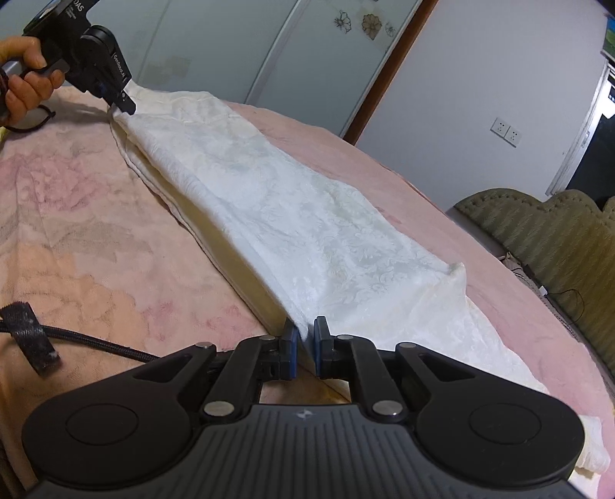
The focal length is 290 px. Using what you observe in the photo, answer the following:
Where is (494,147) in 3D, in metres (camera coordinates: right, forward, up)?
(0.962, 1.200, 0.610)

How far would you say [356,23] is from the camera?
1.026m

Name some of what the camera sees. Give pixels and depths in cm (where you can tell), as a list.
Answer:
- green tufted headboard (546,230): 112.5 cm
- pink bedspread (96,238)
- strap (35,338)
- pants (292,215)

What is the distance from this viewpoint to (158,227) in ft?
0.602

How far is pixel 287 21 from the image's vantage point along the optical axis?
84.1 centimetres

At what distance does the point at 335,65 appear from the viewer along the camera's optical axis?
1.191 m

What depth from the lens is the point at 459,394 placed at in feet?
0.193

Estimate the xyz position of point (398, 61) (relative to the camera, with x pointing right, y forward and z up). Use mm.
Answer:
(500, 1304, 1165)

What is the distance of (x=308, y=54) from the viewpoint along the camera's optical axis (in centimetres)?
104.2

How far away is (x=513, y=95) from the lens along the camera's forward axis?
1068 mm

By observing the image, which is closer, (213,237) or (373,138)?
(213,237)

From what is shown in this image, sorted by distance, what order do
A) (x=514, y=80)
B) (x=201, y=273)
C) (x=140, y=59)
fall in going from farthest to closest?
(x=514, y=80), (x=140, y=59), (x=201, y=273)

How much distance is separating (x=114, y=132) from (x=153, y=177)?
0.152 metres

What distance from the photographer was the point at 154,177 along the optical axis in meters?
0.209

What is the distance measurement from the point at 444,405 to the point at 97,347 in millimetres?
137

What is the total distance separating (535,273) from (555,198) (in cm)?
41.9

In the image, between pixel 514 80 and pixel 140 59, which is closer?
pixel 140 59

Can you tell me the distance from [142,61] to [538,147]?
1.777 metres
